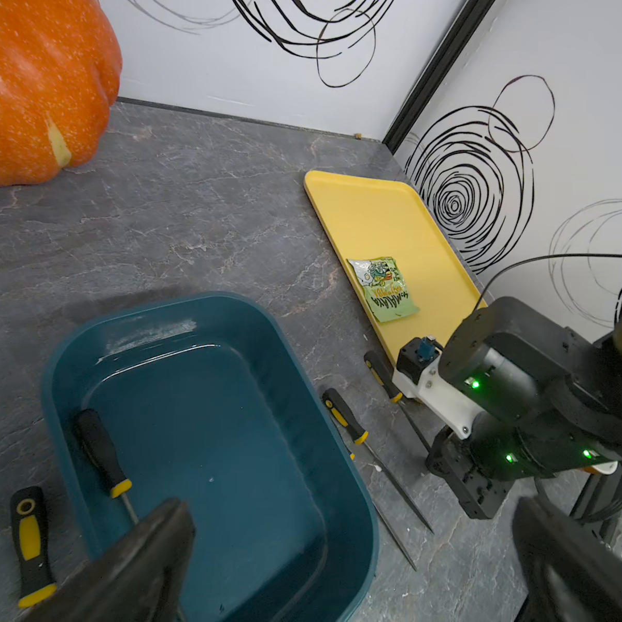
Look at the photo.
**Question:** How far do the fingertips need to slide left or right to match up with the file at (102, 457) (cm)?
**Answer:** 17.2cm to the left.

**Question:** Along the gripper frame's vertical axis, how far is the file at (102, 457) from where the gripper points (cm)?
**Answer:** It's 10.2cm down.

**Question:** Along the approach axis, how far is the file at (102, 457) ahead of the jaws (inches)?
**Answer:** 4.3in in the pointing direction.

